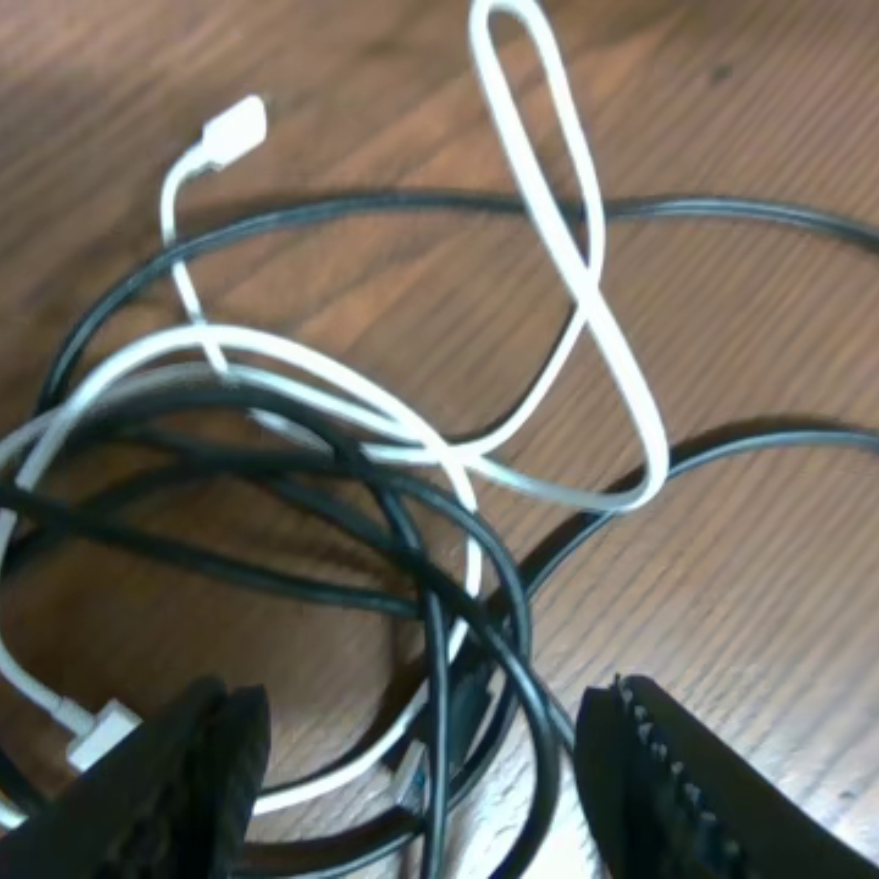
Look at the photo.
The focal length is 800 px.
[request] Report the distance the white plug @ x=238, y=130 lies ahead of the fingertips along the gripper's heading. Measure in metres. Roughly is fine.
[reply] 0.14
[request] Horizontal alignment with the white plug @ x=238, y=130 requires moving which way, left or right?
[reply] left
